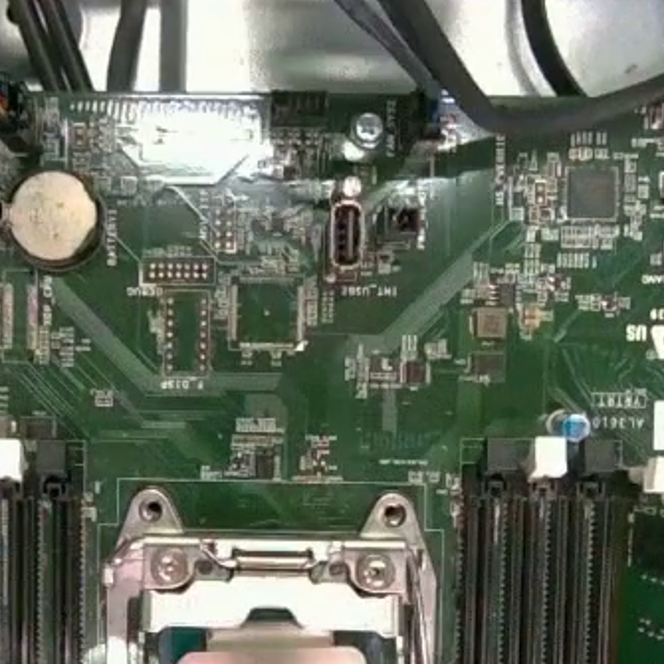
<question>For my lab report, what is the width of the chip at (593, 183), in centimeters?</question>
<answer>Roughly 1.1 centimeters.</answer>
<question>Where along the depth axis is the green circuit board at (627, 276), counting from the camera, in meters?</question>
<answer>Close to 0.179 meters.</answer>
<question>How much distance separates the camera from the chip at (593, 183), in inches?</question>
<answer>About 7.0 inches from the camera.</answer>
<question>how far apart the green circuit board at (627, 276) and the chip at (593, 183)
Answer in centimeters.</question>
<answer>Estimated: 2.3 centimeters.</answer>
